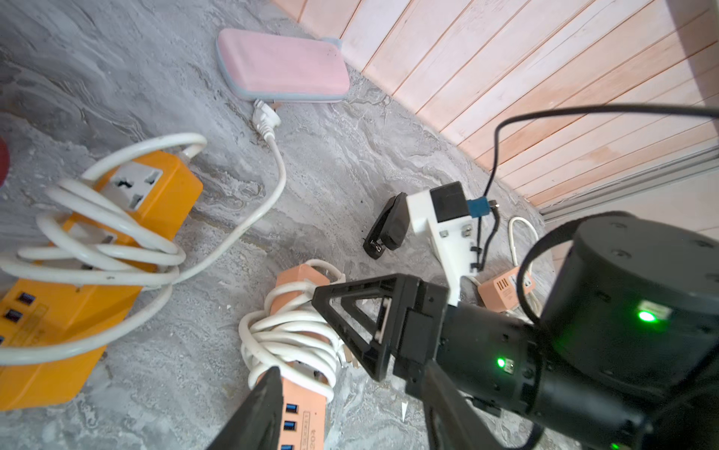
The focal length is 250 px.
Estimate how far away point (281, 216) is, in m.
0.28
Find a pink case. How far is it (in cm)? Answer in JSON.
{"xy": [273, 68], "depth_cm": 29.0}
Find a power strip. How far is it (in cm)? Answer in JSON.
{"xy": [76, 316], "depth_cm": 13.7}
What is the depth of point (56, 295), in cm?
14.0
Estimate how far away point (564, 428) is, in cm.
12.8
